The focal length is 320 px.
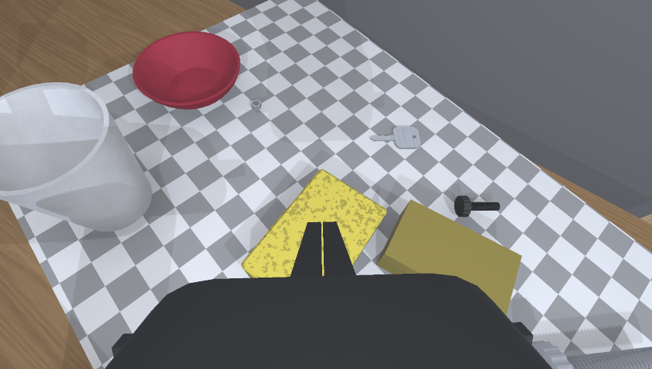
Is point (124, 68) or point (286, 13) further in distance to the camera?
point (286, 13)

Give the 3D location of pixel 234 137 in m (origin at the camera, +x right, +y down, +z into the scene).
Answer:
(-0.091, -0.046, 0.314)

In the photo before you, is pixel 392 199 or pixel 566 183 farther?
pixel 566 183

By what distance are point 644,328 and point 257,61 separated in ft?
1.43

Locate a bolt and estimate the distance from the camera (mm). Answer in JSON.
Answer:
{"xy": [467, 206], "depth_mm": 274}

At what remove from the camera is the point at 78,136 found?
0.25m

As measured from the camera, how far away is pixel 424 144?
324mm

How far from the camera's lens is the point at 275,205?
0.929 feet

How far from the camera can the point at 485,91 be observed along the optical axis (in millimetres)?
636

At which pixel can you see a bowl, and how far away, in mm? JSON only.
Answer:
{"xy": [187, 70], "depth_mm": 347}

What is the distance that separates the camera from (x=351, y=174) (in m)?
0.30

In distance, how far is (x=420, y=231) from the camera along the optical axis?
245mm

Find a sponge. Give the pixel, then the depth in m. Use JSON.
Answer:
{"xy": [315, 207], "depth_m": 0.250}

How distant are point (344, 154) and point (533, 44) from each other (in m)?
0.44

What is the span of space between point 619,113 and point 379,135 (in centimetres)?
48.1

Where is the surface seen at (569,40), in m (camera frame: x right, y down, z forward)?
(0.378, -0.224, 0.493)

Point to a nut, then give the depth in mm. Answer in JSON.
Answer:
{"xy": [255, 102], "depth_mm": 333}

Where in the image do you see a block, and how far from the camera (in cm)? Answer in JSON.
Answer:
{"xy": [450, 253], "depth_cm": 23.8}

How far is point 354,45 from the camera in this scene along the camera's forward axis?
38.7 centimetres

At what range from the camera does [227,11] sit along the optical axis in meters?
0.40

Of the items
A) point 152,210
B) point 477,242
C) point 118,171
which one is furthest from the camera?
point 152,210

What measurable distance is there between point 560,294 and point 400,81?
0.26 metres

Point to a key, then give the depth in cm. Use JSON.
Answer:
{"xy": [401, 137], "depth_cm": 32.2}
